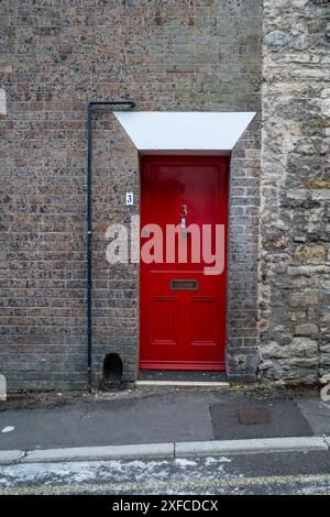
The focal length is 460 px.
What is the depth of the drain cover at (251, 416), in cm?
475.0
